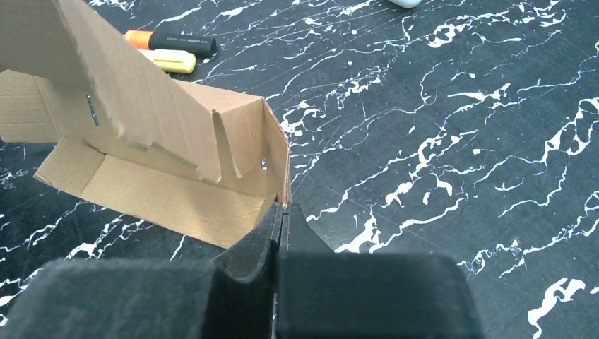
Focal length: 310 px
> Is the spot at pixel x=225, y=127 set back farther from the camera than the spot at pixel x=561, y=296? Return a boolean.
false
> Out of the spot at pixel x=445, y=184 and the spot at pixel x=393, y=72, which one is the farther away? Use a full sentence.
For the spot at pixel x=445, y=184 versus the spot at pixel x=393, y=72, the deeper object is the spot at pixel x=393, y=72.
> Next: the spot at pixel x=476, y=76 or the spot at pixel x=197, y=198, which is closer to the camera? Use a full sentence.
Of the spot at pixel x=476, y=76 and the spot at pixel x=197, y=198, the lower depth value goes to the spot at pixel x=197, y=198.
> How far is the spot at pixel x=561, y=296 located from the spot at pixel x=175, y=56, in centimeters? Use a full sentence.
A straight line from the spot at pixel x=561, y=296 to the spot at pixel x=175, y=56 would be 40.9 cm long.
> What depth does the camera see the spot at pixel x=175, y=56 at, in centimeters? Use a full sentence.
The camera depth at the spot at pixel x=175, y=56 is 33.3 cm.
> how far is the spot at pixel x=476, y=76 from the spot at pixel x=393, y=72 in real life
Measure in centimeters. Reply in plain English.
Straight-line distance, the spot at pixel x=393, y=72 to the spot at pixel x=476, y=76: 8.3 cm.
